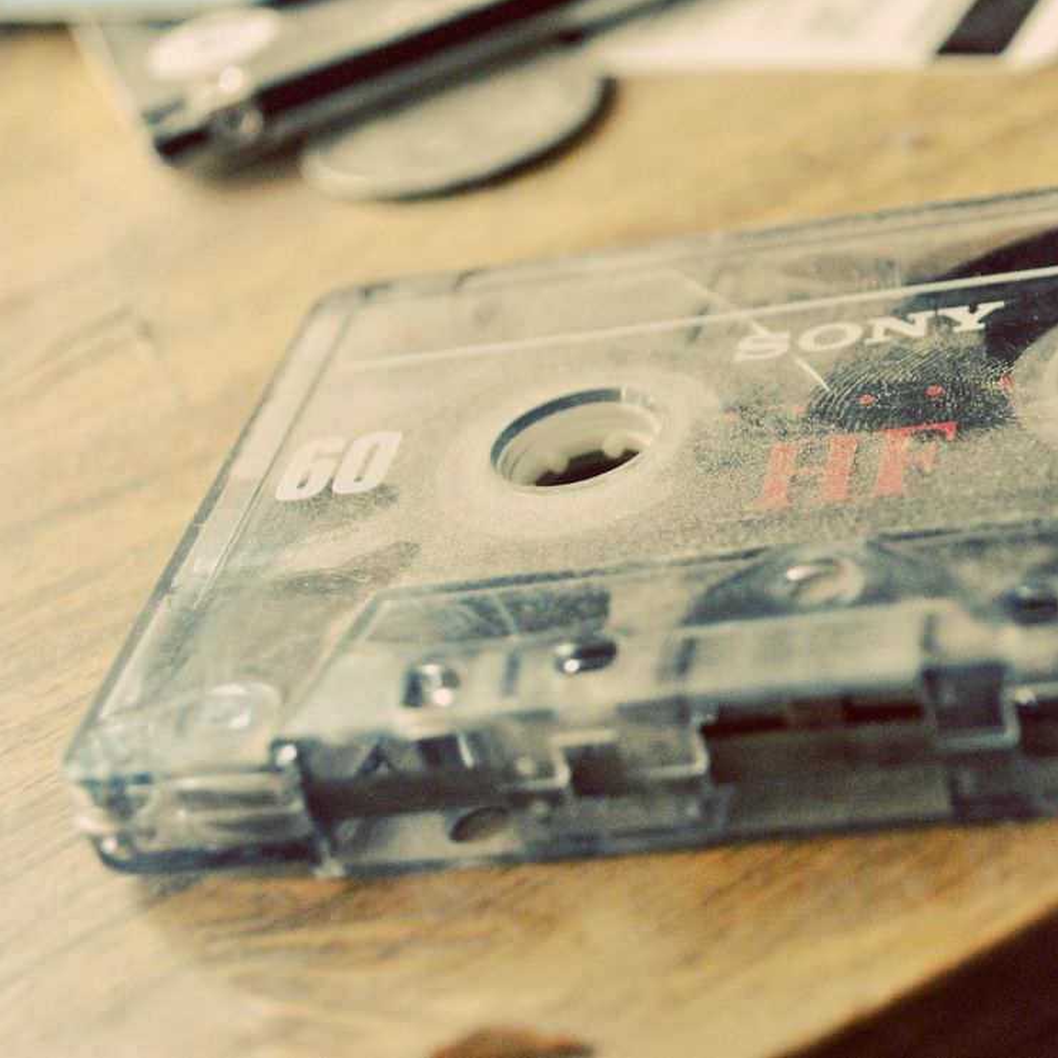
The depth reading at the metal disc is 23.0 cm.
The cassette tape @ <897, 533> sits 16.2 cm from the camera.
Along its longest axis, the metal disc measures 2.8 cm.
